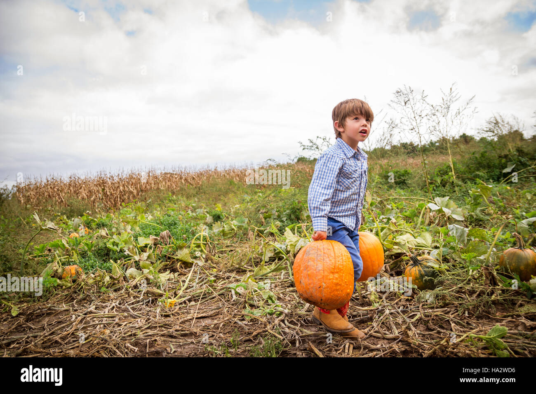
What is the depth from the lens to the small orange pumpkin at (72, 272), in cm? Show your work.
Opposite edges: (61, 275), (82, 271)
True size parallel to the image plane ≈ 24.2 cm
Apparent size = √((82 - 61)² + (275 - 271)²) = 21 px
Focal length ≈ 300 px
Depth = focal length × true size / apparent size = 300 × 24.2 / 21 = 345.7 cm
